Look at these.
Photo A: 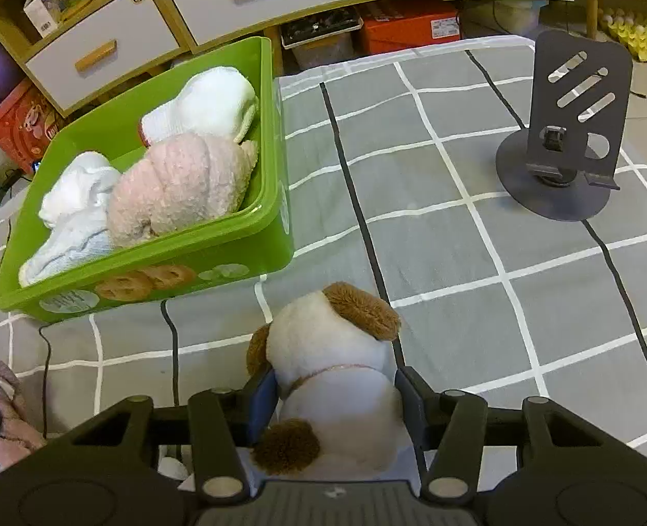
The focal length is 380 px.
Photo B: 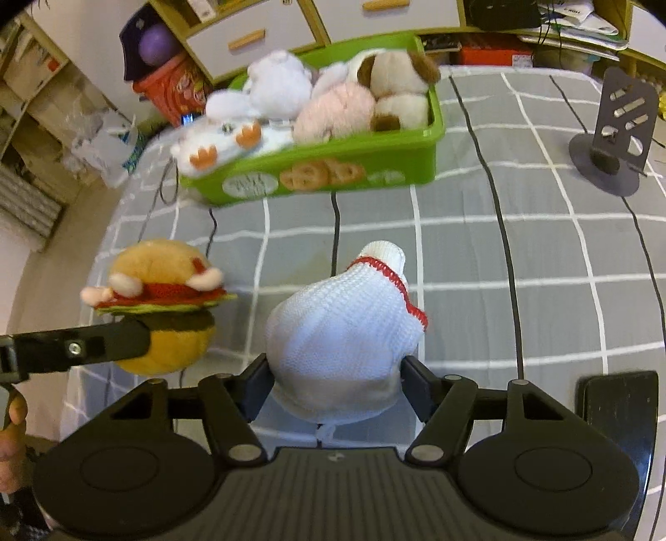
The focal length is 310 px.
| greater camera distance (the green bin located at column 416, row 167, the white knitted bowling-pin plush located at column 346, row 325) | The green bin |
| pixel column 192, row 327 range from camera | 14.9 cm |
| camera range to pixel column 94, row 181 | 126.3 cm |
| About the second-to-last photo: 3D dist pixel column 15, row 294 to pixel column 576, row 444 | 32.3 cm |
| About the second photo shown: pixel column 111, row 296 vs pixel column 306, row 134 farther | Pixel column 306, row 134 |
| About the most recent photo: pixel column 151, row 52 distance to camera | 67.0 cm |
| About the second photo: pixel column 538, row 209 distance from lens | 21.3 cm |
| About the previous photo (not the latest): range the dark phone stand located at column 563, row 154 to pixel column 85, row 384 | 35.3 cm |
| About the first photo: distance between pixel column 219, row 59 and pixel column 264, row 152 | 16.7 cm |
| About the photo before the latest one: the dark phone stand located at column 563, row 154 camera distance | 17.9 cm |
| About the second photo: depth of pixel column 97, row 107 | 103.7 cm |
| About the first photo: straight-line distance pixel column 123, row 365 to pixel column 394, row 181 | 22.9 cm |
